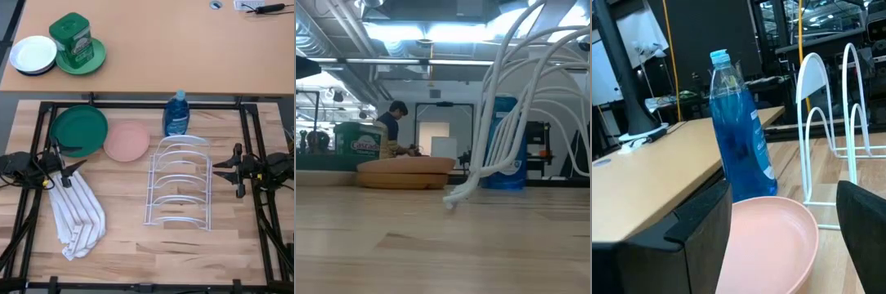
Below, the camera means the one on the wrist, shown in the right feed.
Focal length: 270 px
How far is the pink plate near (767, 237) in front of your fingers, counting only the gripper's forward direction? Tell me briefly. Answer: Roughly 8.5 in ahead of the tips.
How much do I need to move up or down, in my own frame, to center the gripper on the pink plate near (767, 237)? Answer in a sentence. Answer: That's 7.6 in down, gripper frame.
